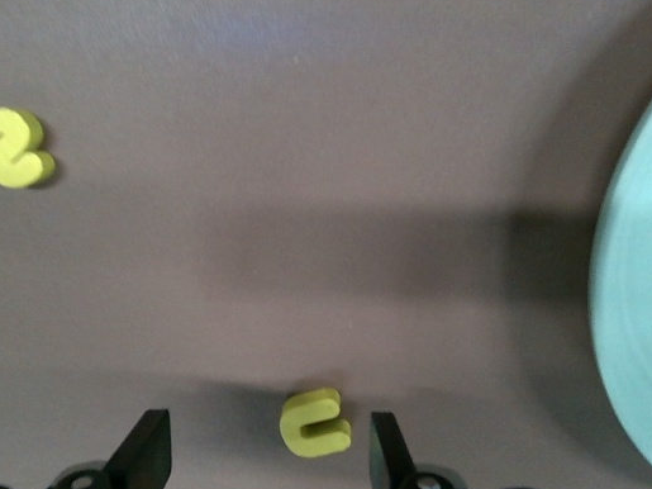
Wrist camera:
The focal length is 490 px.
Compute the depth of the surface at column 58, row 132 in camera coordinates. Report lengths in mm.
About 159 mm
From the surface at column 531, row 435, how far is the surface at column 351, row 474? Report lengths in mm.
About 70 mm
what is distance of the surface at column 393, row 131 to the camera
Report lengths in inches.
About 6.2 in
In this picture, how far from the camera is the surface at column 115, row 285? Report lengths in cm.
About 17.2 cm
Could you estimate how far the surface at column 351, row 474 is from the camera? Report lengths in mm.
About 191 mm
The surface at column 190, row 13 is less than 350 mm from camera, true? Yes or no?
Yes
